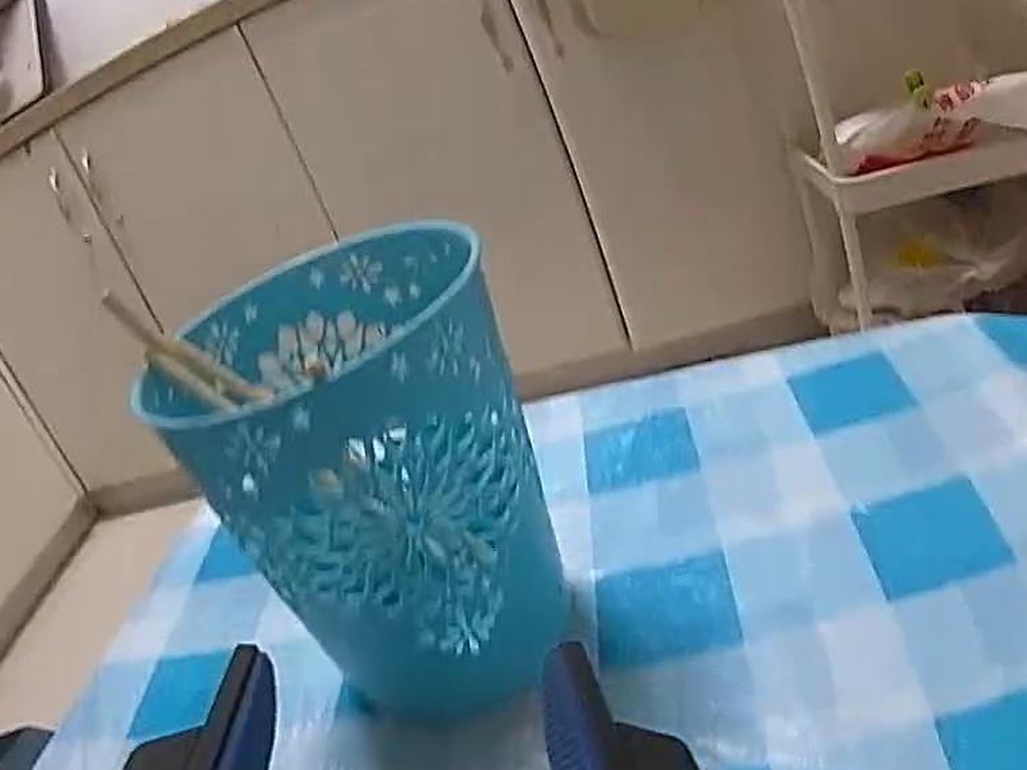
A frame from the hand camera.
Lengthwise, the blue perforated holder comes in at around 18.8cm.
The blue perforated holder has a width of 10.7cm.
